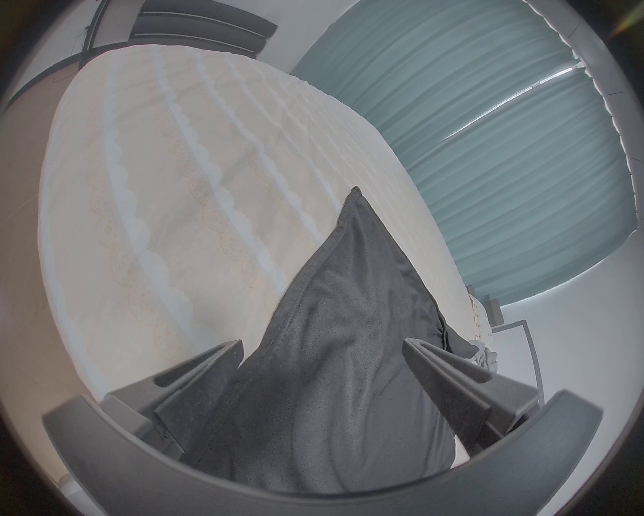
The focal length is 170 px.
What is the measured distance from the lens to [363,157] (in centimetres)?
46.0

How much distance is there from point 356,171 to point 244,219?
311 mm

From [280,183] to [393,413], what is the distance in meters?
0.33

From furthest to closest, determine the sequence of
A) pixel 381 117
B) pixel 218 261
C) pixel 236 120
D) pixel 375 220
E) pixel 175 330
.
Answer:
pixel 381 117, pixel 375 220, pixel 236 120, pixel 218 261, pixel 175 330

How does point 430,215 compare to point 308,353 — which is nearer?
point 308,353

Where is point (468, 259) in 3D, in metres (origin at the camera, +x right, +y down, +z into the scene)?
(1.380, 0.009, 1.325)

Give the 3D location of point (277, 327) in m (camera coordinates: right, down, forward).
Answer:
(-0.034, 0.054, 0.129)

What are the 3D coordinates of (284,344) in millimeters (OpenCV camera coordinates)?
(-29, 67, 126)

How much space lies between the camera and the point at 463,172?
1.06 metres

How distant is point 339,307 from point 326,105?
2.070 feet

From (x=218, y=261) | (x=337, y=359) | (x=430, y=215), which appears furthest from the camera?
(x=430, y=215)

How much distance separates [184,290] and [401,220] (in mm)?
488

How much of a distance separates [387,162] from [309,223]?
0.66 meters

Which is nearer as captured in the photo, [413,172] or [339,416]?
[339,416]

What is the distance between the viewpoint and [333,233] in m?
0.22

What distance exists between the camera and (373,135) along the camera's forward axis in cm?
75.9

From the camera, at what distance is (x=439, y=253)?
69.6cm

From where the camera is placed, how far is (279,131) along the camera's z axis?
23.2cm

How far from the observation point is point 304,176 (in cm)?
22.6

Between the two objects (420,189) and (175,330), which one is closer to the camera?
(175,330)

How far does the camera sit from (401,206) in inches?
20.24

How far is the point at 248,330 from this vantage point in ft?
0.39

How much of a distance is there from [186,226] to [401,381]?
309mm
